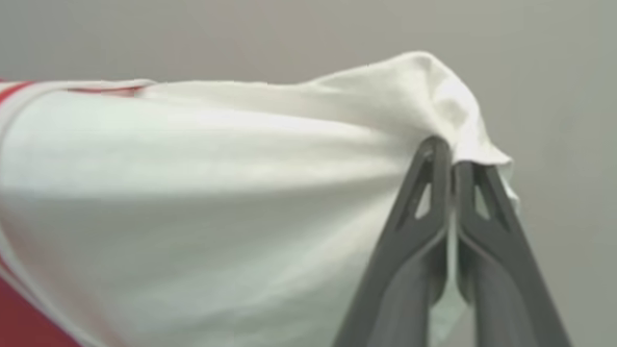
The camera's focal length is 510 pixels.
what is distance of the surface at (247, 39) to the camera
Give it in millimetres. Return JSON. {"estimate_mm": 386}
Please compare the surface at (572, 174) and the surface at (616, 10) and say which is nearer to the camera. Return JSON. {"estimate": "surface at (616, 10)"}
From the camera, how far is the surface at (430, 7)? Give it in millimetres. Return JSON. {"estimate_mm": 334}
closer one? the surface at (146, 30) / the surface at (505, 47)
Return JSON. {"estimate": "surface at (505, 47)"}
